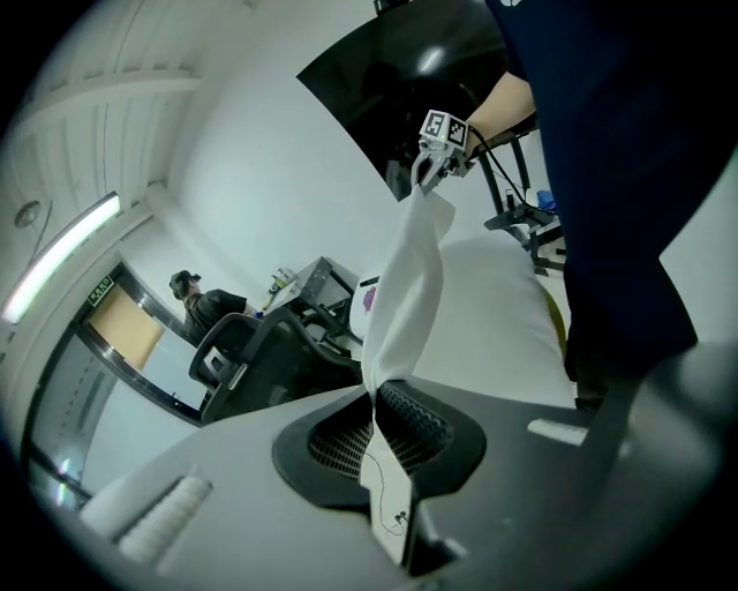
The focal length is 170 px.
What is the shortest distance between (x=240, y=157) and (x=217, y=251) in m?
1.151

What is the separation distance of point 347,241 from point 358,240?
9.1 centimetres

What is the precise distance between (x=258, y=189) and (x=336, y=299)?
1262mm

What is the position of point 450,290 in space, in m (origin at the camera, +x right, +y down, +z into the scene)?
(0.165, -0.001, 0.339)

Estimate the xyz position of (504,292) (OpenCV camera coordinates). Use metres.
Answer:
(0.244, 0.004, 0.270)

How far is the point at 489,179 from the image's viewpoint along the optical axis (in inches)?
27.47

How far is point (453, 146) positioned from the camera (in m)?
0.278

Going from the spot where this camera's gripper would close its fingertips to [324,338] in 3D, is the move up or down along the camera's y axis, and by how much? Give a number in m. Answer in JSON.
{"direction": "down", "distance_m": 0.227}

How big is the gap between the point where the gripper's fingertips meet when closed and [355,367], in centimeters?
84.0

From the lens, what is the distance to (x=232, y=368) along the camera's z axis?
0.386 meters

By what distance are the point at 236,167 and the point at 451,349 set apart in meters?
1.775

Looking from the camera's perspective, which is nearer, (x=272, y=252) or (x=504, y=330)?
(x=504, y=330)

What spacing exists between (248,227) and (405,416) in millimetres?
1885

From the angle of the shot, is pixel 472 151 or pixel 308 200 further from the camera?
pixel 308 200

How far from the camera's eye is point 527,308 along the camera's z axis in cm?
23.2

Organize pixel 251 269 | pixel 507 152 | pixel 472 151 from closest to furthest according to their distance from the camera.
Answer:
pixel 472 151, pixel 507 152, pixel 251 269

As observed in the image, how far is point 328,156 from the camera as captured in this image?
3.132 ft

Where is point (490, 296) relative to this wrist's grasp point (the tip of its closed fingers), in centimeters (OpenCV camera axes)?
(21.1, -4.3, 16.8)

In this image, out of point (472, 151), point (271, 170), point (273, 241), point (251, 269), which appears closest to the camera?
point (472, 151)

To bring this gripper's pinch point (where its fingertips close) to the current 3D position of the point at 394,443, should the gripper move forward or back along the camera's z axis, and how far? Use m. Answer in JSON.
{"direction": "back", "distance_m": 0.026}

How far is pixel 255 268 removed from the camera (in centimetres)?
175.1

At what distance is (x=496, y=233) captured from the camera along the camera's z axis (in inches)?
15.84

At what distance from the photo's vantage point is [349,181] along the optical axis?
3.494 feet

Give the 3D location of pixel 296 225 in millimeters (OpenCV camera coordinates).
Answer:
(-613, -545, 1344)

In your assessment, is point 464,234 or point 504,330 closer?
point 504,330

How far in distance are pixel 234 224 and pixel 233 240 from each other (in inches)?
8.38

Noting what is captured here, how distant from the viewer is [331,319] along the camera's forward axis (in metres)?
1.406
